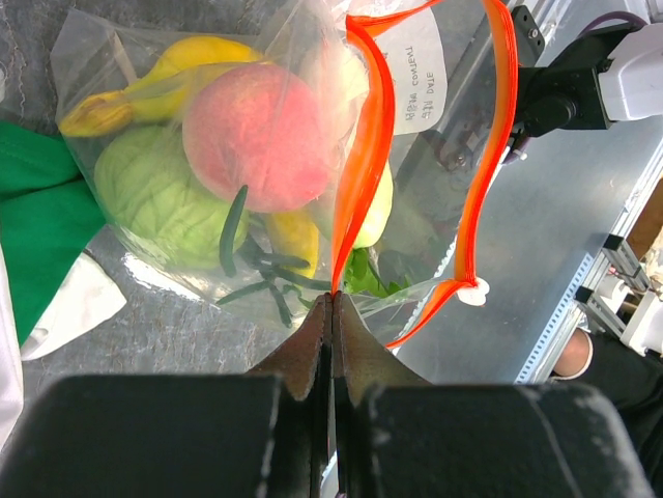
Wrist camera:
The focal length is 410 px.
Q1. Determine the distance from the spot at pixel [37, 137] to the spot at pixel [575, 184].
(a) 1309 mm (b) 2510 mm (c) 4813 mm (d) 683 mm
A1. d

Q2. Which sits in front relative to the camera, the spot at pixel [452, 82] or the spot at pixel [626, 383]?
(a) the spot at pixel [626, 383] (b) the spot at pixel [452, 82]
A2. b

Q3. Figure out the depth difference between the spot at pixel [575, 184] and the closer spot at pixel [113, 301]
(a) 68 mm (b) 192 mm (c) 323 mm (d) 115 mm
A3. c

Q4. Find the depth of the spot at pixel [37, 137].
(a) 248 mm (b) 159 mm (c) 65 mm (d) 102 mm
A4. a

Q5. Could you figure out which of the spot at pixel [415, 140] and the spot at pixel [623, 186] is farther away?
(a) the spot at pixel [623, 186] (b) the spot at pixel [415, 140]
A5. a

Q6. How far off is the spot at pixel [415, 140] from the spot at pixel [626, 383]?
(a) 401 mm (b) 824 mm
A6. b

